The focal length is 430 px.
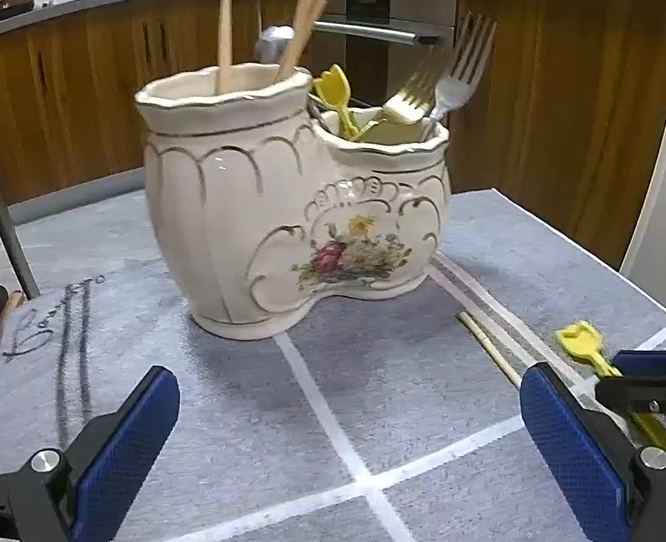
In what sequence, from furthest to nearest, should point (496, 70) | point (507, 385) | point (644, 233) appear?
point (496, 70)
point (644, 233)
point (507, 385)

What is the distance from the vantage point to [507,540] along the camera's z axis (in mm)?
136

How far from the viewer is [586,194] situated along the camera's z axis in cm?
50.6

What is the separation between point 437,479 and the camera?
16.3 cm

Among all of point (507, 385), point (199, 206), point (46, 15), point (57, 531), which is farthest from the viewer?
point (46, 15)

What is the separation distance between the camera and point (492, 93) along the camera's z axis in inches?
23.78

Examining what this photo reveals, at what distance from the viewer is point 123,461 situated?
0.077 meters

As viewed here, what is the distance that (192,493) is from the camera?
6.15 inches

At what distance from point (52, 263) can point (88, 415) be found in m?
1.266

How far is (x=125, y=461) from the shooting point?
0.078 metres

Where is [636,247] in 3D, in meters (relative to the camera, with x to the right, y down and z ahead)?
(0.314, -0.022, 0.360)

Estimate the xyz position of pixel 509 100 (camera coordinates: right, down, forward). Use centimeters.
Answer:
(27.0, -26.0, 57.8)

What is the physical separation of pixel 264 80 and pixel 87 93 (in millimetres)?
1441

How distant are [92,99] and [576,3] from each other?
149.5cm

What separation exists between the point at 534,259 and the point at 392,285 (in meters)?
0.121

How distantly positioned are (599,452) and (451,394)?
13.5cm

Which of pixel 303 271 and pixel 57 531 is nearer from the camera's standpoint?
pixel 57 531

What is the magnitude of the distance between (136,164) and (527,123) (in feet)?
4.670

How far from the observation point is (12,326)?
23.2cm

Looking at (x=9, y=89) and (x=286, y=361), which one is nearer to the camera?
(x=286, y=361)

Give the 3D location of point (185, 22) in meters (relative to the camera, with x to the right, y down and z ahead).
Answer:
(-0.541, -0.889, 1.286)

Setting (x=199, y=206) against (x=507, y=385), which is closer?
(x=199, y=206)

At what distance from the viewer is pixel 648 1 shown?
12.35 inches
